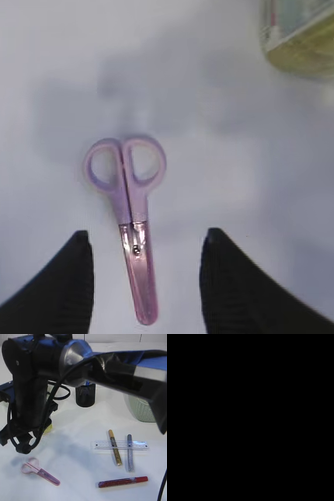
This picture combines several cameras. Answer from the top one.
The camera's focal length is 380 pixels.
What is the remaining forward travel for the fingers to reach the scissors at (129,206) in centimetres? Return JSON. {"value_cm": 11.7}
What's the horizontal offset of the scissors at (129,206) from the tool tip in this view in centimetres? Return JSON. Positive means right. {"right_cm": -0.8}
